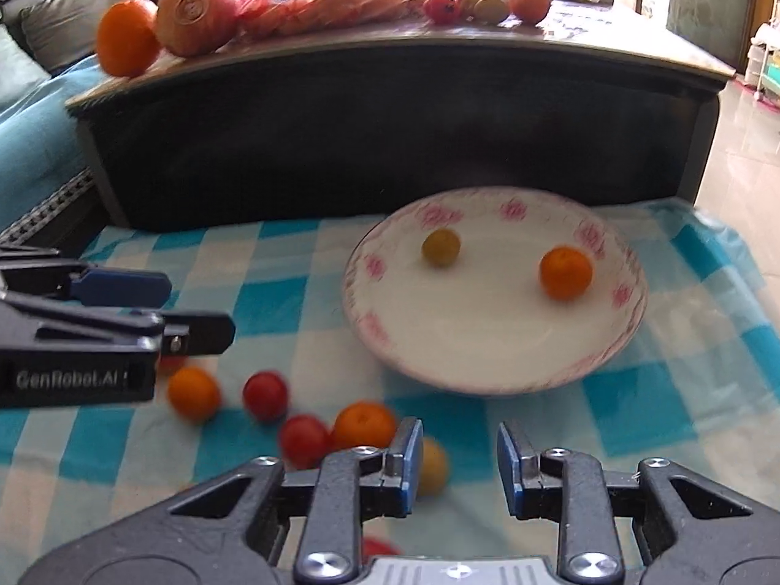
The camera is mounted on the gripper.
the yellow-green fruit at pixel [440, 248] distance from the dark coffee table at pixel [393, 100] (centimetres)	12
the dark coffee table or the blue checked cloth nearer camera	blue checked cloth
